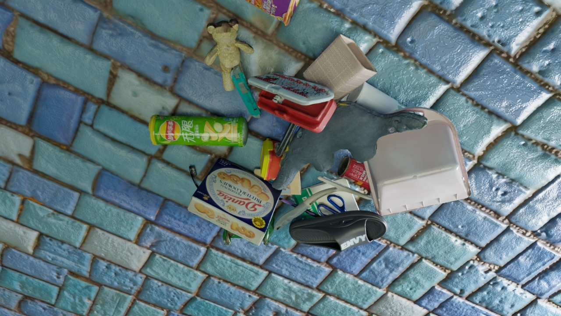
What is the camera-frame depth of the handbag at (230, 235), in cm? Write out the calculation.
Edge pixels: (224, 243), (273, 229)
True size across the line of sight ≈ 13.5 cm
Size in the image = sqrt((273 - 224)^2 + (243 - 229)^2) = 51 px
Focal length ≈ 400 px
Distance from the camera = focal length * true size / size in the image = 400 * 13.5 / 51 = 105.9 cm
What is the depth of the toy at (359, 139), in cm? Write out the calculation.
Edge pixels: (279, 169), (427, 118)
True size across the line of sight ≈ 32.7 cm
Size in the image = sqrt((427 - 279)^2 + (169 - 118)^2) = 157 px
Distance from the camera = focal length * true size / size in the image = 400 * 32.7 / 157 = 83.3 cm
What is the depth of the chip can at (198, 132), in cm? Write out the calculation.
Edge pixels: (148, 129), (247, 132)
True size across the line of sight ≈ 23.0 cm
Size in the image = sqrt((247 - 148)^2 + (132 - 129)^2) = 99 px
Distance from the camera = focal length * true size / size in the image = 400 * 23.0 / 99 = 92.9 cm
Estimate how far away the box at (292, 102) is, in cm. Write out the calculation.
Edge pixels: (247, 81), (333, 113)
True size across the line of sight ≈ 18.3 cm
Size in the image = sqrt((333 - 247)^2 + (113 - 81)^2) = 92 px
Distance from the camera = focal length * true size / size in the image = 400 * 18.3 / 92 = 79.6 cm
